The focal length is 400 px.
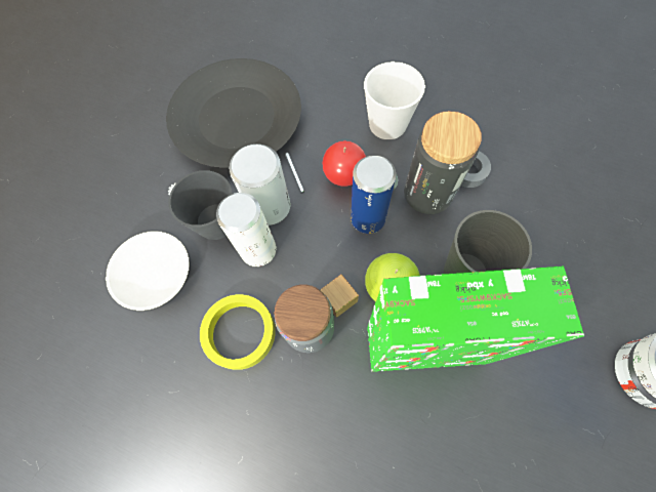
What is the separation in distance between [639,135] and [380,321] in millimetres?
589

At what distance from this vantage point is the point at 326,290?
1.765 feet

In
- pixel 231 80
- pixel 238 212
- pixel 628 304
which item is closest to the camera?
pixel 238 212

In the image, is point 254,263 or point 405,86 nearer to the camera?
point 254,263

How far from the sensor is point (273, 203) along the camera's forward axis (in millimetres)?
557

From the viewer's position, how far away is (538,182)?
0.630 metres

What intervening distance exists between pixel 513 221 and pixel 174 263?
0.467 metres

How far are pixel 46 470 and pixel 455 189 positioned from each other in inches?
25.19

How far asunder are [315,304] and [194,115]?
0.430m

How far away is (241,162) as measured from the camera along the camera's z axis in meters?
0.517

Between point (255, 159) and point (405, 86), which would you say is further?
point (405, 86)

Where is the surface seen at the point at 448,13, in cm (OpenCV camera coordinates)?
(23.1, -44.6, 77.1)

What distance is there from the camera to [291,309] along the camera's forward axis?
462mm

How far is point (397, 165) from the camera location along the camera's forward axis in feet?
2.132

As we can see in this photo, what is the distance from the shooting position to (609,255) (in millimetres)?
582

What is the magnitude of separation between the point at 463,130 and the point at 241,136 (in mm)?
365

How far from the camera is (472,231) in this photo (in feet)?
1.733

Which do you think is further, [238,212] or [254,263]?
[254,263]

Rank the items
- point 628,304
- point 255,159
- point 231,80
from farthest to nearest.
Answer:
point 231,80 > point 628,304 > point 255,159

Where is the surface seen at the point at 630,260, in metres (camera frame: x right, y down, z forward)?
(0.437, 0.021, 0.579)

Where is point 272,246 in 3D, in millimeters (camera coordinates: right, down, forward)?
(-79, 1, 568)

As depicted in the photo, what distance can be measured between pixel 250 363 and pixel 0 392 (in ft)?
1.125

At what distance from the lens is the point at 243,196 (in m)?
0.485
